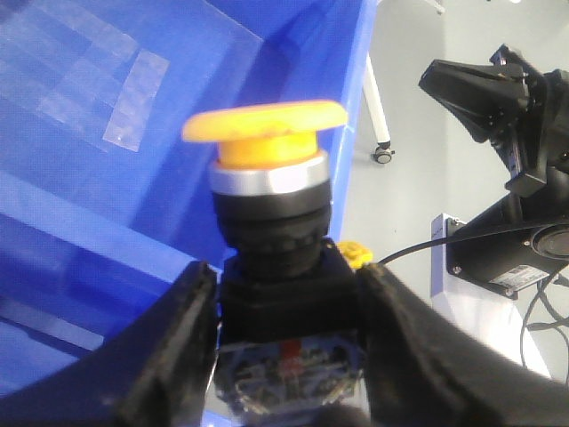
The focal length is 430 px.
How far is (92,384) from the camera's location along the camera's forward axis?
6.4cm

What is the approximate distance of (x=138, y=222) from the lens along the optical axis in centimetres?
35.8

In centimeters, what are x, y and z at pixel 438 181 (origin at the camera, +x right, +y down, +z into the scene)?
(59.5, -4.9, 169.6)

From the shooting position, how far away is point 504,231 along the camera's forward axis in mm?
447

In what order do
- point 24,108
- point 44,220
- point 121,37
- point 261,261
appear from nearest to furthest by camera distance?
point 261,261 → point 44,220 → point 24,108 → point 121,37

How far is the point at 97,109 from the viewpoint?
39.2 centimetres

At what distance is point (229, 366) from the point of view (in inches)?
4.08

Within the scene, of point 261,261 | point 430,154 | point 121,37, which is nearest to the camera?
point 261,261

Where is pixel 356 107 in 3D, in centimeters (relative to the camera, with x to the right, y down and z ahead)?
(4.9, -6.0, 30.2)

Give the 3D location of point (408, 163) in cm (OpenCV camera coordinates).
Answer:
(47.3, -11.7, 167.8)

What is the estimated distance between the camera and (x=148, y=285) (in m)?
0.192

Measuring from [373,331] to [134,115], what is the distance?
14.41 inches

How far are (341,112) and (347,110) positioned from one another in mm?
205

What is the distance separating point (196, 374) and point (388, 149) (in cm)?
162.6

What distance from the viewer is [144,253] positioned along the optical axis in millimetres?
177

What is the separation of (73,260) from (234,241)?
0.114m

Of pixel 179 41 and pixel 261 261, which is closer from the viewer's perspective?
pixel 261 261

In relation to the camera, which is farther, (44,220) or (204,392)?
(44,220)

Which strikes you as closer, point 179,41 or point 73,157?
point 73,157

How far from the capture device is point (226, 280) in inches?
4.23

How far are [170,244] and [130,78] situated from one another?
17.6 centimetres

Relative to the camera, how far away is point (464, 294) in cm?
49.2

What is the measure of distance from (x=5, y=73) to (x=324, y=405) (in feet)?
1.257
